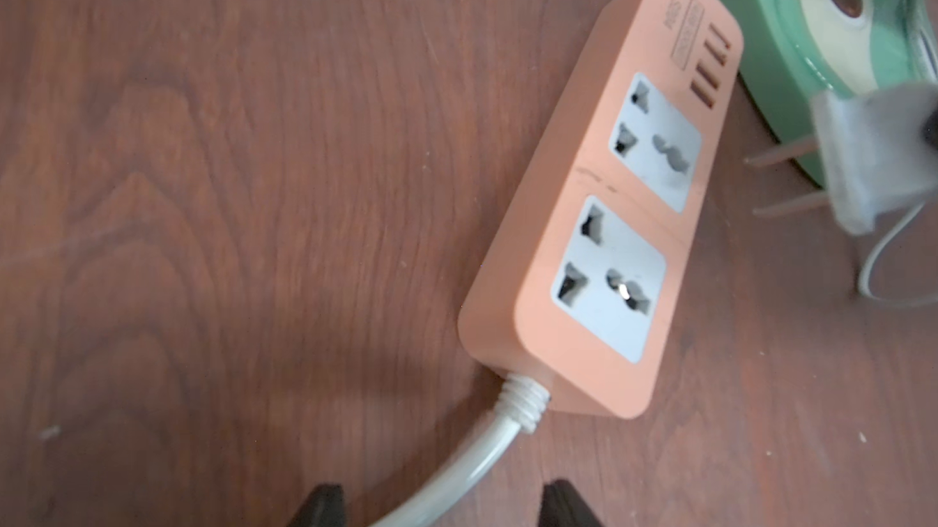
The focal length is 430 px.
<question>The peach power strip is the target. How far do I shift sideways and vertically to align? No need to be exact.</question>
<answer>3 cm right; 3 cm up.</answer>
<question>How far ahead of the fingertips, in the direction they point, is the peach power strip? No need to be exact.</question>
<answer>3 cm.</answer>
